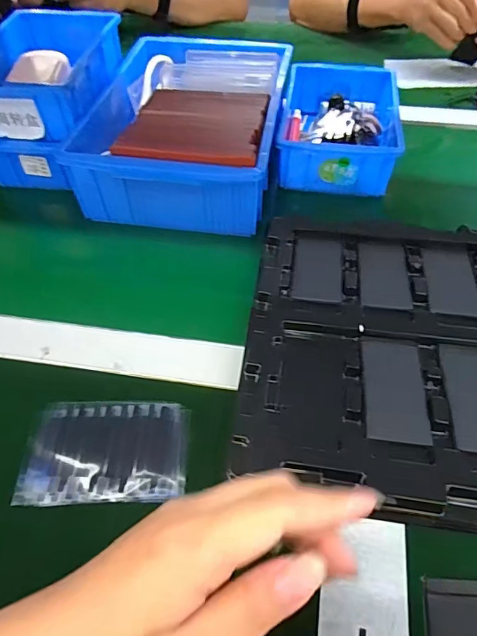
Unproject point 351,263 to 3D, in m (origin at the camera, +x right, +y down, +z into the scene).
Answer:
(0.105, -0.050, 0.402)

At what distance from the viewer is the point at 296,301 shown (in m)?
0.371

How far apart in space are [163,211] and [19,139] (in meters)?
0.178

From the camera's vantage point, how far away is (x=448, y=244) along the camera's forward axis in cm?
41.4

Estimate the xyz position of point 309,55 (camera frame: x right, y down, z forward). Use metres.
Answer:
(0.135, -0.498, 0.827)

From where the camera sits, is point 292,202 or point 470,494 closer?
point 470,494

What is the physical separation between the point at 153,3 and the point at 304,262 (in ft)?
2.072

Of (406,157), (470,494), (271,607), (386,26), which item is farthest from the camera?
(406,157)

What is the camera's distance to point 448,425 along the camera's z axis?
0.972ft

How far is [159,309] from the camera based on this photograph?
116.1 centimetres

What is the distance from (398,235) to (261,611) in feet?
1.221

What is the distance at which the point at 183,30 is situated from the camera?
2.743ft

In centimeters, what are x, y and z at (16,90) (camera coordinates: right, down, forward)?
(-21.6, -22.2, 42.4)

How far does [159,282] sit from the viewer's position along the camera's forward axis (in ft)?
3.692

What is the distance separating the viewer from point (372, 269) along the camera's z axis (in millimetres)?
396

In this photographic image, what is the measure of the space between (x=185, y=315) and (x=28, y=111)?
2.530 feet

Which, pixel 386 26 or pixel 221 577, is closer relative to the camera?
pixel 221 577

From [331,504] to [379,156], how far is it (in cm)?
40.1

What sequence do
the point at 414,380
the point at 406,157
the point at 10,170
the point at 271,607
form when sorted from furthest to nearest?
the point at 406,157 → the point at 10,170 → the point at 414,380 → the point at 271,607

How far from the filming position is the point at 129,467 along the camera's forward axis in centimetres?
30.6

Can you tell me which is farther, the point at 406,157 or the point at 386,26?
the point at 406,157

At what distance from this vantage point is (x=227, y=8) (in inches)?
32.58

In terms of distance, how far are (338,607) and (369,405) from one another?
0.126 metres
